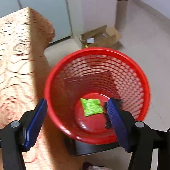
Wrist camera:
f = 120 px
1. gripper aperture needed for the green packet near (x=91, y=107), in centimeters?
6
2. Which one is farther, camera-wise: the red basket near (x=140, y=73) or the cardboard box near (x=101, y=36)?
cardboard box
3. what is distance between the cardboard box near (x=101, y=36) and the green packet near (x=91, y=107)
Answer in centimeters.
73
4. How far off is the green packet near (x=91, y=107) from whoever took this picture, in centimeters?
36
